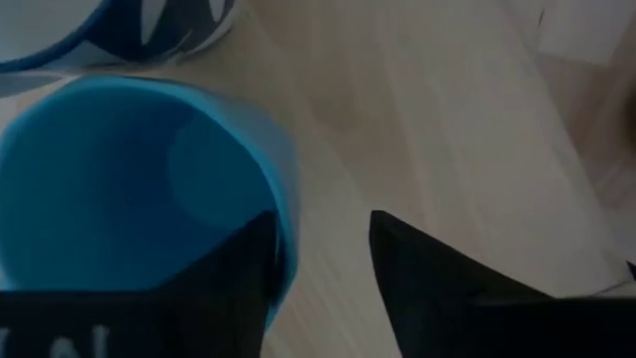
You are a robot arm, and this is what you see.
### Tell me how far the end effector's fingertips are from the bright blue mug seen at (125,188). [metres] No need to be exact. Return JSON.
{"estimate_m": 0.09}

